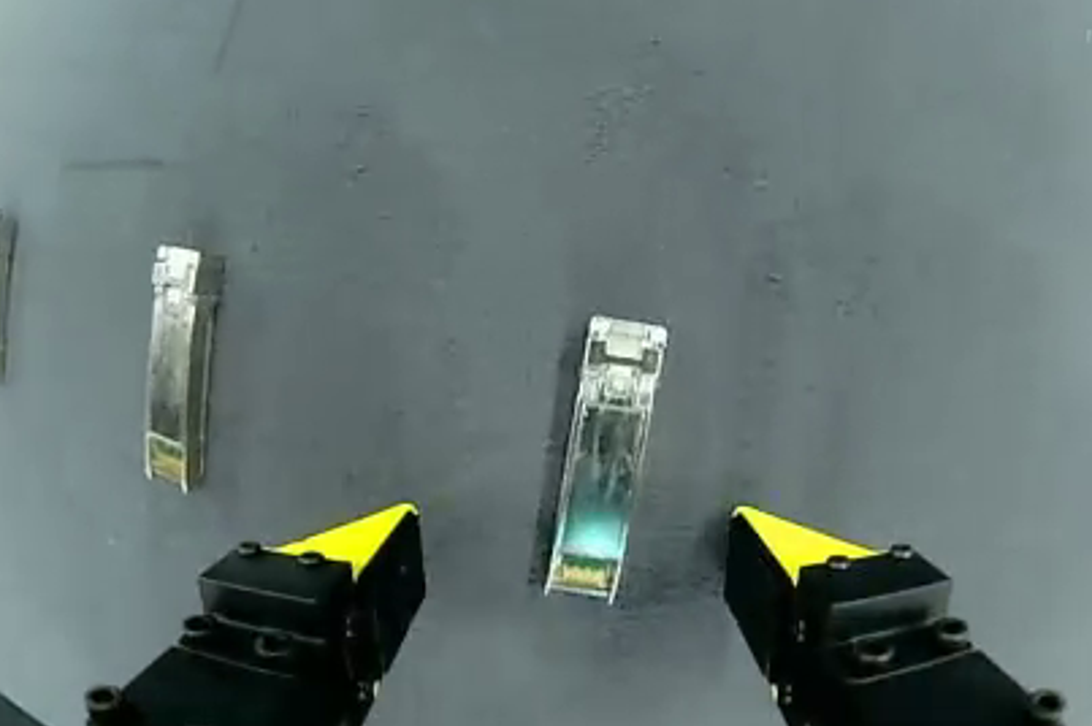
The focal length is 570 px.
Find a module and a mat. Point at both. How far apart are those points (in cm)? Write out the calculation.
Module: pixel (608, 456), depth ≈ 11.1 cm
Mat: pixel (857, 131), depth ≈ 11.5 cm
Offset in the image plane ≈ 8.9 cm
Depth offset = 11.5 − 11.1 = 0.4 cm
Total distance = √(offset in the image plane² + depth offset²) = √(8.9² + 0.4²) = 8.9 cm
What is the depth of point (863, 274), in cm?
11.3
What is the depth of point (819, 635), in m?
0.066
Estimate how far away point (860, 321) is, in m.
0.112
